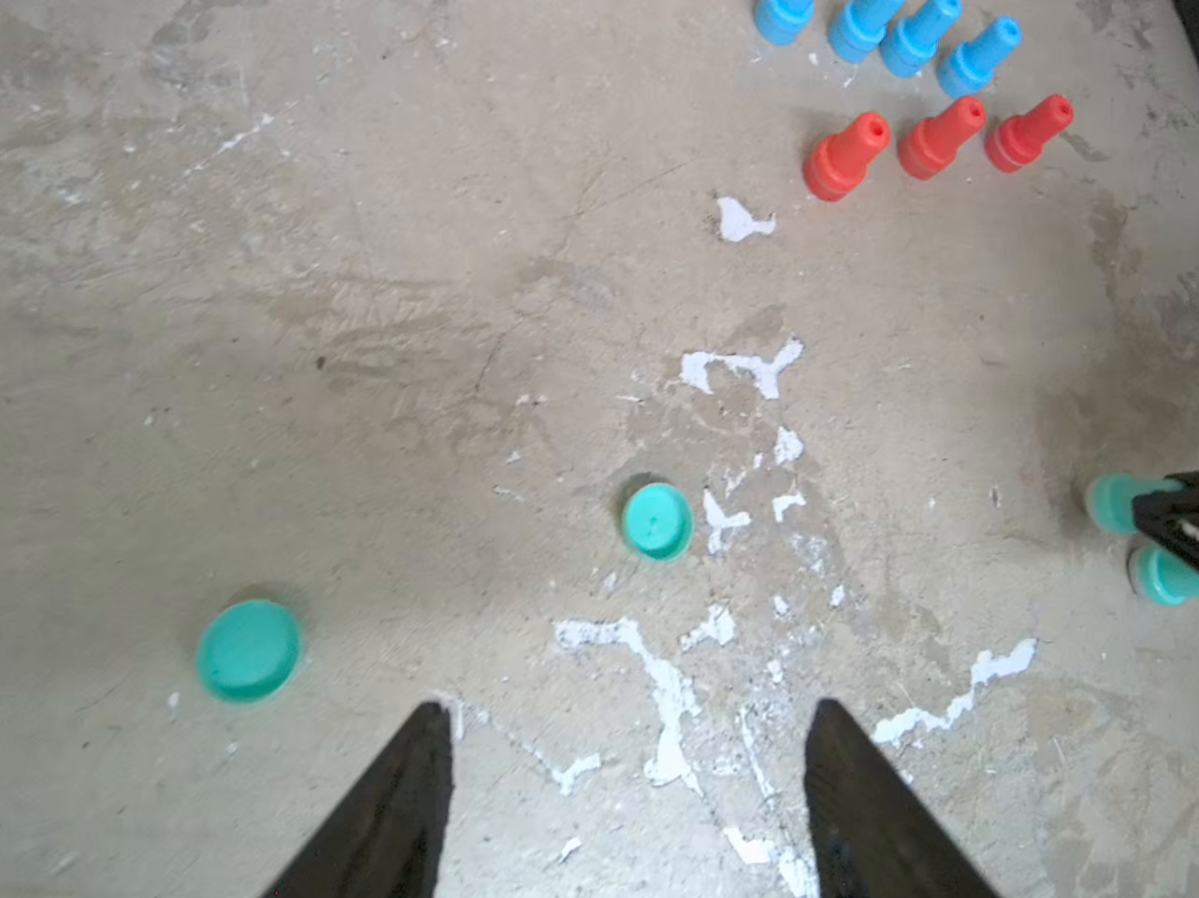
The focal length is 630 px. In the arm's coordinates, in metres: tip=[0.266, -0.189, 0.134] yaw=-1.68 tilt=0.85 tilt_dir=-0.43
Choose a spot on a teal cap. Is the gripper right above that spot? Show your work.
Teal cap: at (247, 655)
Going straight down, the gripper lands at: (507, 671)
Gap right in the image: about -0.075 m
Gap up in the image: about 0.006 m
Image right, in the arm's axes = (cos(yaw), sin(yaw)) = (cos(-1.68), sin(-1.68)) = (-0.109, -0.994)
Image up, in the arm's axes = (-sin(yaw), cos(yaw)) = (0.994, -0.109)
Move = gap right * image right + gap up * image up = -0.075 * (-0.109, -0.994) + 0.006 * (0.994, -0.109) = (0.014, 0.074) m
New position = tip + move = (0.266, -0.189) + (0.014, 0.074) = (0.280, -0.115) m
Length of the move = sqrt(0.014^2 + 0.074^2) = 0.075 m
Lined up (within 0.02 m)? 0.075 >= 0.02, so no
